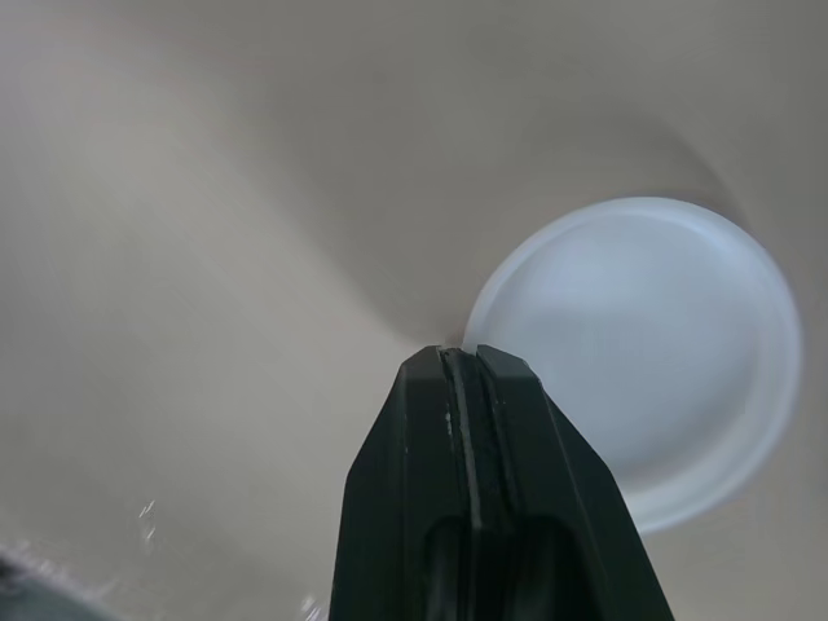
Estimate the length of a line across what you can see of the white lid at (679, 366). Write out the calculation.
Real size: about 5.5 cm
Opposite edges: (546, 227), (766, 457)
Apparent size = sqrt((766 - 546)^2 + (457 - 227)^2) = 318 px
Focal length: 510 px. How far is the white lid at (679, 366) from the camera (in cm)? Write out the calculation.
Distance from the camera = focal length * real size / apparent size = 510 * 5.5 / 318 = 8.8 cm
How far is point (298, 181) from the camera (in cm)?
10.5
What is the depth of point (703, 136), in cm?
10.3
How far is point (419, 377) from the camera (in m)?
0.07
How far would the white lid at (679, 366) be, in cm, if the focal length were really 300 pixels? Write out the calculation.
Distance from the camera = focal length * real size / apparent size = 300 * 5.5 / 318 = 5.2 cm
